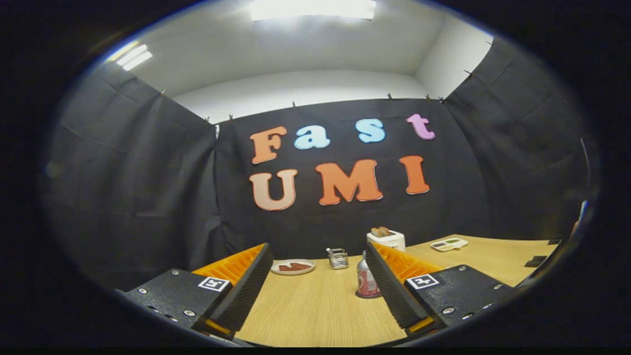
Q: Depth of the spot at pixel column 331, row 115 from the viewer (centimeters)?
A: 105.9 centimeters
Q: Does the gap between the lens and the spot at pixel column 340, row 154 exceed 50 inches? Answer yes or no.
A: no
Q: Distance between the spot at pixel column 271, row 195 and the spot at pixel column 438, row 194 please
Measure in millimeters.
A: 940 millimeters
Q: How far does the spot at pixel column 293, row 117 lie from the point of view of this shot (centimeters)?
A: 109.7 centimeters
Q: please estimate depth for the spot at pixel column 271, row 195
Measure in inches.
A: 40.1 inches
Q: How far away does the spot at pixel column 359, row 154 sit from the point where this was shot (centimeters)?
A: 98.0 centimeters
